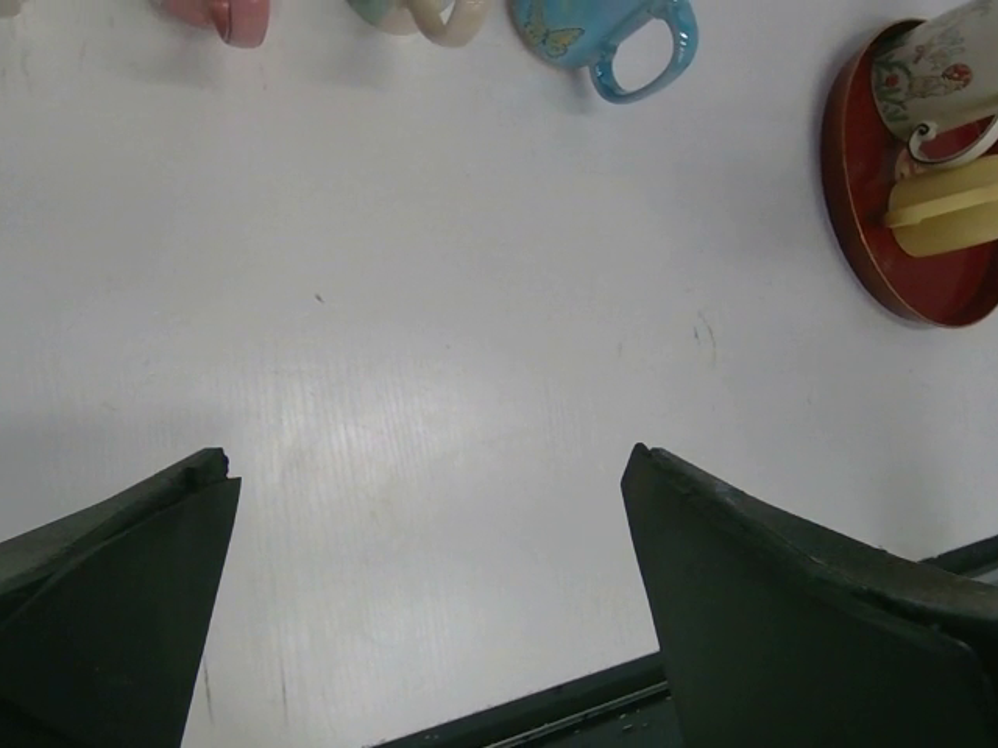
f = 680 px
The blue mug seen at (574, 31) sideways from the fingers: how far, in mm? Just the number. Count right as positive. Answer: +85
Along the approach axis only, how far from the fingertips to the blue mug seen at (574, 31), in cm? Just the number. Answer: 38.3
